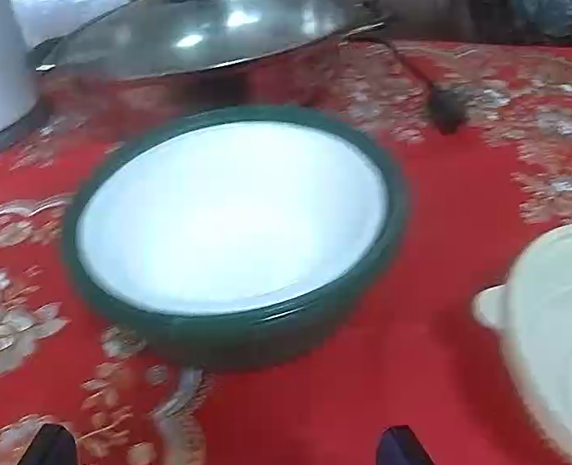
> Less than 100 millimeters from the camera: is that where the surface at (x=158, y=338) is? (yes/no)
No.
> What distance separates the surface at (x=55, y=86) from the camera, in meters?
Approximately 0.556 meters.
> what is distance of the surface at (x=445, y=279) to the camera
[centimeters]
Approximately 27.6 centimeters.
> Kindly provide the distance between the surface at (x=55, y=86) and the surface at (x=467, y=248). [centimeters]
Approximately 50.5 centimeters.
